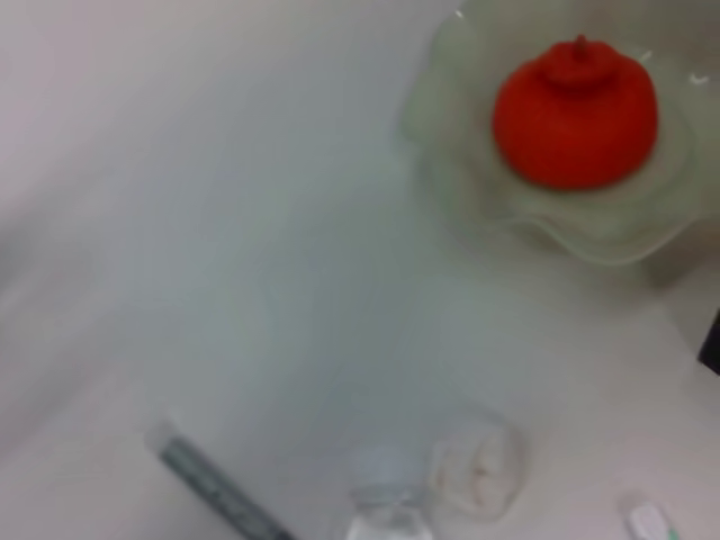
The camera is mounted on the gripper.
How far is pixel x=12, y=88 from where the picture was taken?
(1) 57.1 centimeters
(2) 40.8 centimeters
1
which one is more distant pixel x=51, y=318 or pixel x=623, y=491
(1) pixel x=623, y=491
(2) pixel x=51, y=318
2
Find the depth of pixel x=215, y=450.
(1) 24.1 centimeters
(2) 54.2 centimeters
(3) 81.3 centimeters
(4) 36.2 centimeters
4
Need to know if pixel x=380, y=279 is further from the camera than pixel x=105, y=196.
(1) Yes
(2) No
2
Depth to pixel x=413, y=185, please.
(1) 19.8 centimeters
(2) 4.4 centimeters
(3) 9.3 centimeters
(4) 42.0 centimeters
4
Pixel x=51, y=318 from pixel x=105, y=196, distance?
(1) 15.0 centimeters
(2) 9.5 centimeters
2
